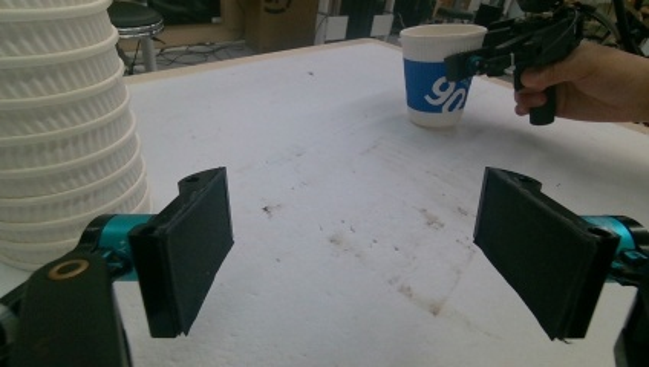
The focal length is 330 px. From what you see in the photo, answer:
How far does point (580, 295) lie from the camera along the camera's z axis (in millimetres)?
67

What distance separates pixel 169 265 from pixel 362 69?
0.487 m

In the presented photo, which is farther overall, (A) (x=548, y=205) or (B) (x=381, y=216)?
(B) (x=381, y=216)

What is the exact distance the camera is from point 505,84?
0.549 meters

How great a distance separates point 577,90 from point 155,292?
39.5 cm

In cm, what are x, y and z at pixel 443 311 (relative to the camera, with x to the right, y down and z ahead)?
(6.4, 6.9, 17.8)

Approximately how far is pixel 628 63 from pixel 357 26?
1250mm

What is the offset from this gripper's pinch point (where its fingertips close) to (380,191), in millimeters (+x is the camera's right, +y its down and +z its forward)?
(33, -1, 143)

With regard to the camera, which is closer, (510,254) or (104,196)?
(510,254)

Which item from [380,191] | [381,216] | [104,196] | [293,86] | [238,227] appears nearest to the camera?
[104,196]

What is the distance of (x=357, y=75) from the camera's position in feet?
1.565

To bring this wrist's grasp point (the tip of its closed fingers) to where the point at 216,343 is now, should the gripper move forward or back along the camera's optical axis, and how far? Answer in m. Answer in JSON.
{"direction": "forward", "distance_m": 0.035}

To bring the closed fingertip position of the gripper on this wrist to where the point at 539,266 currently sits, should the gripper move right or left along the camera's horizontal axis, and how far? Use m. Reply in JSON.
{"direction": "right", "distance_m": 0.041}

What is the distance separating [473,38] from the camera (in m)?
0.314

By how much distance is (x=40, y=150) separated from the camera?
133 mm

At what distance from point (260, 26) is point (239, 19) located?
33.5 cm

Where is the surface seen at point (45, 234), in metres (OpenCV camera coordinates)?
(-0.130, 0.024, 0.153)

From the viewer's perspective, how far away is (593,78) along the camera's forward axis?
0.984ft

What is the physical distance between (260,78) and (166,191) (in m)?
0.240

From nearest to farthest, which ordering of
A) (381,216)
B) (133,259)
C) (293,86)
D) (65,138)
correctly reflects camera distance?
1. (133,259)
2. (65,138)
3. (381,216)
4. (293,86)

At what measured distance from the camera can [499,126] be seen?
398 millimetres

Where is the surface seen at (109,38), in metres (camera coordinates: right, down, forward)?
(-0.093, -0.062, 0.142)

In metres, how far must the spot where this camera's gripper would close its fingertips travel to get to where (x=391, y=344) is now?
0.086

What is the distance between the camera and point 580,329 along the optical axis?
7.0cm

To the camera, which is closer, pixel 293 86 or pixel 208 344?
pixel 208 344

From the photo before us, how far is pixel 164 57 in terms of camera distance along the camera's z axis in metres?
2.227

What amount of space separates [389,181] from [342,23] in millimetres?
2191
